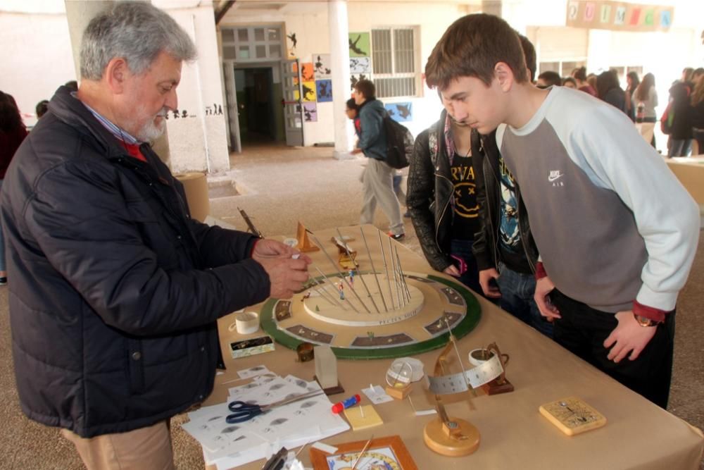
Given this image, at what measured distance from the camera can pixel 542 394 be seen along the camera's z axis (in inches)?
47.9

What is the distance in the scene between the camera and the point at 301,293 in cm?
188

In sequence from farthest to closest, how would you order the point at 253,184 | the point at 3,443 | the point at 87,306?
the point at 253,184
the point at 3,443
the point at 87,306

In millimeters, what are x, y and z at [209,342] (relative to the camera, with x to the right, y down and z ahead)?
(-326, 246, 1223)

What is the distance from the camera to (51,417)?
1.10 m

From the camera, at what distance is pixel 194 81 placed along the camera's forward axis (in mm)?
8672

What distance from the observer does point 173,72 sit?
1.17 meters

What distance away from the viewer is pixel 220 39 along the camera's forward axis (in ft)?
39.6

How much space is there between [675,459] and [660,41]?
56.7 feet

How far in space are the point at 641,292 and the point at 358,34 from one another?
1175 cm

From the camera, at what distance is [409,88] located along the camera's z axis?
42.1 feet

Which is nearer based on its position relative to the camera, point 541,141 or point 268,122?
point 541,141

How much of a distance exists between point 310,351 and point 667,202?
2.97ft

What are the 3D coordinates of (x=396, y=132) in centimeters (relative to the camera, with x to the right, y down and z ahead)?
(42, -96, 505)

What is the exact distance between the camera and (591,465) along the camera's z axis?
98 centimetres

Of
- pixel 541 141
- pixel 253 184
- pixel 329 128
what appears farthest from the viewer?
pixel 329 128

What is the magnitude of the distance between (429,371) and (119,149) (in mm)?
882

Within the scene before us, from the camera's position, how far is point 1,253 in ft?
14.4

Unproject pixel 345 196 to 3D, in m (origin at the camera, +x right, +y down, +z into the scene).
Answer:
(-0.09, -0.51, 7.04)

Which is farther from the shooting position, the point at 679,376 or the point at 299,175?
the point at 299,175

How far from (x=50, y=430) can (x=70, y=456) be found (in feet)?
0.83

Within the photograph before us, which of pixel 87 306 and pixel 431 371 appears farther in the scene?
pixel 431 371

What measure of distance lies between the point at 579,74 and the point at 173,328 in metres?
7.19
